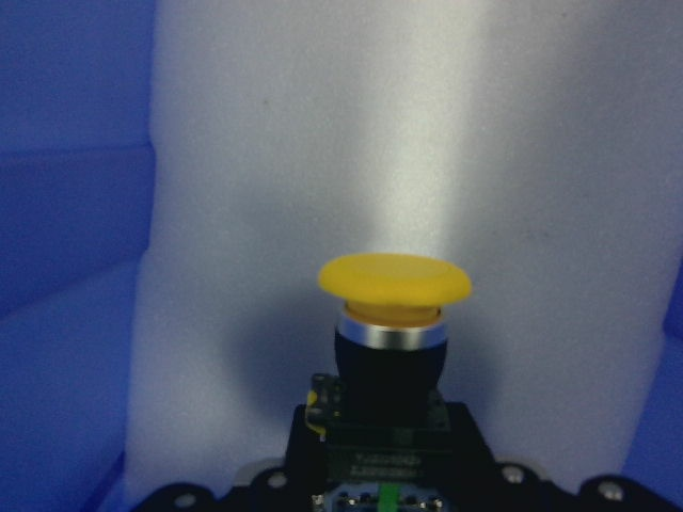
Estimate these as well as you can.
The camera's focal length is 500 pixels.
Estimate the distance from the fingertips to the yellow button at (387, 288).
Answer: 0.057 m
